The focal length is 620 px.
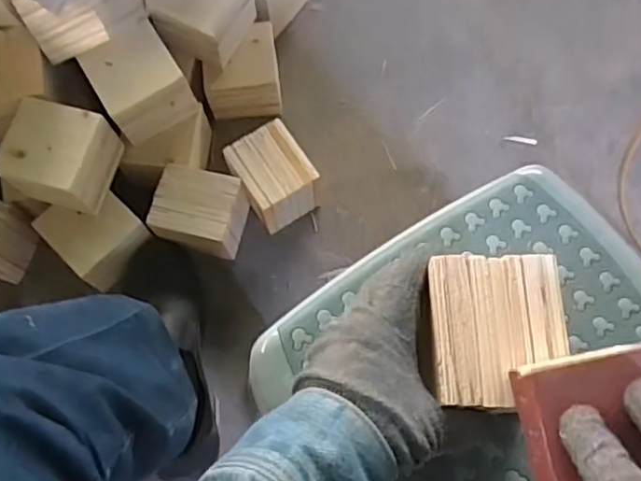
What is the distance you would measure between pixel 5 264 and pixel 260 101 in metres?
0.396

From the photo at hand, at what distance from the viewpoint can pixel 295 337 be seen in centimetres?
47.0

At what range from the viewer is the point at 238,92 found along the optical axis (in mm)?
838

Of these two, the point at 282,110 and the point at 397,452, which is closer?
the point at 397,452

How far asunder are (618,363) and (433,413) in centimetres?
10.6

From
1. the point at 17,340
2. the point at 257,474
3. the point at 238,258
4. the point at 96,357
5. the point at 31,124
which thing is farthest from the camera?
the point at 238,258

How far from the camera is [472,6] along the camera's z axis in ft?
3.001

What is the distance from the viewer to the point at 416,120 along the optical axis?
0.863m

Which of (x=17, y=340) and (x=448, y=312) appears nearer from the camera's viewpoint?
(x=448, y=312)

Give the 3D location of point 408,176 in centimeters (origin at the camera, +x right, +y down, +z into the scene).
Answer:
(11.9, -8.7, 83.8)

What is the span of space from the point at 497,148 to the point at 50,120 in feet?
1.853

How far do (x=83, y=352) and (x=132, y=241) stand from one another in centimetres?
27.3

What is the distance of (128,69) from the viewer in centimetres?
73.5

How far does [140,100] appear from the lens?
2.421 ft

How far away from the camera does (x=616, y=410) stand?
0.329 meters

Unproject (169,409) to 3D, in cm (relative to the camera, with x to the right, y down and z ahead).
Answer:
(-14.0, 15.7, 57.7)

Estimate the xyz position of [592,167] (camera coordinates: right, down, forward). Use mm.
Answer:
(369, -99, 841)

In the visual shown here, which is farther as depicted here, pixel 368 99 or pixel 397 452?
pixel 368 99

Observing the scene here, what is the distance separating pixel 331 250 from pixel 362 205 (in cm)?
7.4

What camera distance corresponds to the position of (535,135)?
2.816ft

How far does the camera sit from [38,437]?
341 mm

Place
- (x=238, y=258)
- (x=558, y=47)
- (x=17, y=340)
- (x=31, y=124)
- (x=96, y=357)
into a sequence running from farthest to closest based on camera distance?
(x=558, y=47) > (x=238, y=258) > (x=31, y=124) > (x=96, y=357) > (x=17, y=340)

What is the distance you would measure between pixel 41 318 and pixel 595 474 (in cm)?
43.2
